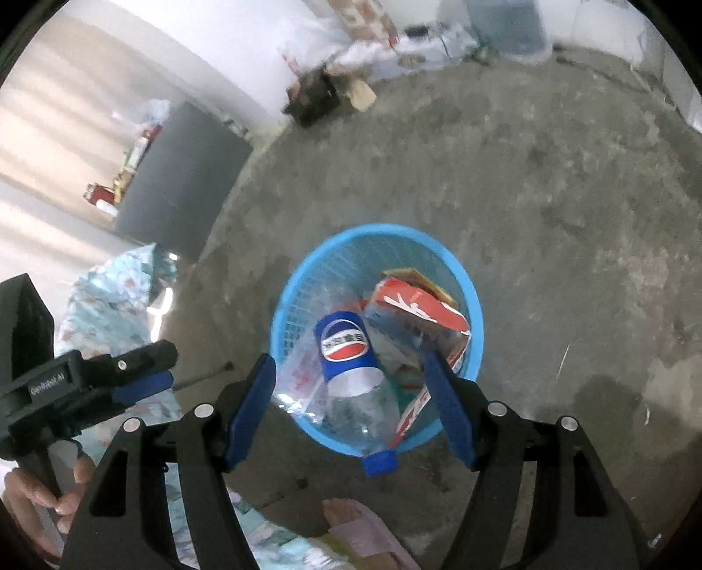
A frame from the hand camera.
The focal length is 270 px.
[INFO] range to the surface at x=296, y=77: 87.3 cm.
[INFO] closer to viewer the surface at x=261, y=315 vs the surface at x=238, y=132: The surface at x=261, y=315.
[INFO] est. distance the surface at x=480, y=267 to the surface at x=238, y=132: 112.2 cm.
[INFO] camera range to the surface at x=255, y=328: 68.4 cm.
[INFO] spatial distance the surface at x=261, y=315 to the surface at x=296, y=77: 99.2 cm.
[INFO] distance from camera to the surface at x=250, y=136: 102.4 cm.
